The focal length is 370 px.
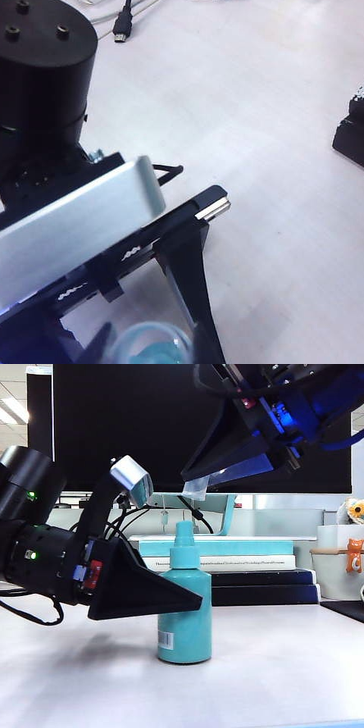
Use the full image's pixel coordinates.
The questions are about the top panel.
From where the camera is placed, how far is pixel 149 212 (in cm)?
12.3

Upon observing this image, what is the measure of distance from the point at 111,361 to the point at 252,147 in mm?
261

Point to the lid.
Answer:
[147, 350]

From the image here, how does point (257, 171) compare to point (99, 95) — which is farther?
point (99, 95)

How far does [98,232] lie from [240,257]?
0.176 m

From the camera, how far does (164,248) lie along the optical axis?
190 millimetres

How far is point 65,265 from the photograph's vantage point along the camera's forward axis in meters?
0.115

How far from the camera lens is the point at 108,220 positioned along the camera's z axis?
0.386 ft

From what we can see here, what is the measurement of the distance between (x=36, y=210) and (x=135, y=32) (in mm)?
412

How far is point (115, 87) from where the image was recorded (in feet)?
1.373

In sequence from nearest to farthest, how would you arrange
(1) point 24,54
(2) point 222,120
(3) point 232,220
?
(1) point 24,54
(3) point 232,220
(2) point 222,120

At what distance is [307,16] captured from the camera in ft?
1.360

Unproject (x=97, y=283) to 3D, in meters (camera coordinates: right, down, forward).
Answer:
(-0.043, 0.052, 0.192)

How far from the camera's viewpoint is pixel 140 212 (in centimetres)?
12.2

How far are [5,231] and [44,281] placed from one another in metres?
0.020

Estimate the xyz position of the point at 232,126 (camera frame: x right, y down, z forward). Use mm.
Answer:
(47, -52, 348)

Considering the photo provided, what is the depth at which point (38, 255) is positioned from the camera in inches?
4.36

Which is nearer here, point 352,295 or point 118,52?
point 352,295
